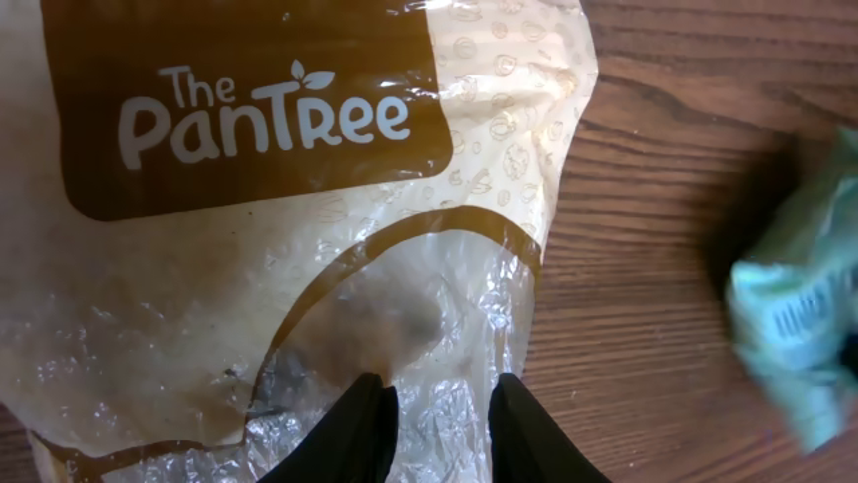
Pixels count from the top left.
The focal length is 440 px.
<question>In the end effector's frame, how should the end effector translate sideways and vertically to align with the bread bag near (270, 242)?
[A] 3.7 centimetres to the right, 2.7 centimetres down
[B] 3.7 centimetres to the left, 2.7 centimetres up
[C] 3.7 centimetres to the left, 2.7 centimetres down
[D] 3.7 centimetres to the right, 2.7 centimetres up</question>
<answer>B</answer>
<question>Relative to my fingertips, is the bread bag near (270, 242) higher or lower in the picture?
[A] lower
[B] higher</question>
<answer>B</answer>
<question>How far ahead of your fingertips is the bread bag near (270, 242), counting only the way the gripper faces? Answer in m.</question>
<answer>0.021 metres.</answer>
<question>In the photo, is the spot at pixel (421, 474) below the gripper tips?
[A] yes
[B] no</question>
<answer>A</answer>
